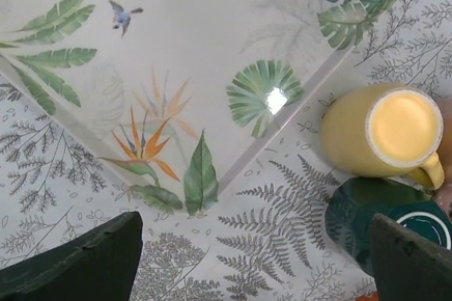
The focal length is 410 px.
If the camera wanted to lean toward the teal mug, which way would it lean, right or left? right
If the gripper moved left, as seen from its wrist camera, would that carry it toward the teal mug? no
